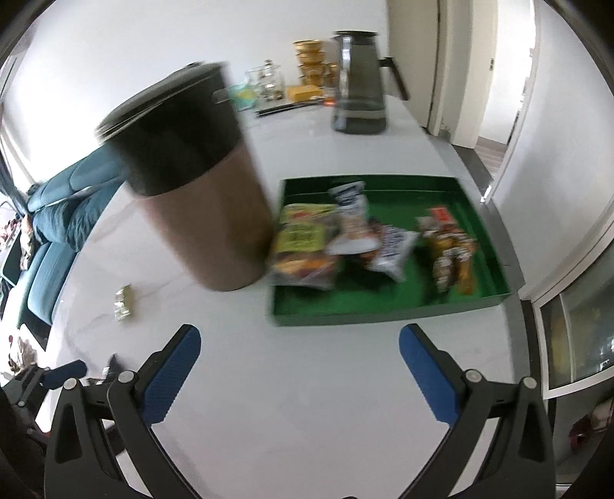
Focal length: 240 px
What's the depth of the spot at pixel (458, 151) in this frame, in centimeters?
166.1 centimeters
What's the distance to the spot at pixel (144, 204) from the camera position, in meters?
0.175 meters
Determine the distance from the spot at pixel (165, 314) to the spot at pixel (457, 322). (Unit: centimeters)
37.6 centimeters
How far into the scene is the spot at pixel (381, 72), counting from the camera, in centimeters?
36.5 centimeters
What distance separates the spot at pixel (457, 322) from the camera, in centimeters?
22.8 centimeters
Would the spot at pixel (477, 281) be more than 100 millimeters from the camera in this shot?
Yes
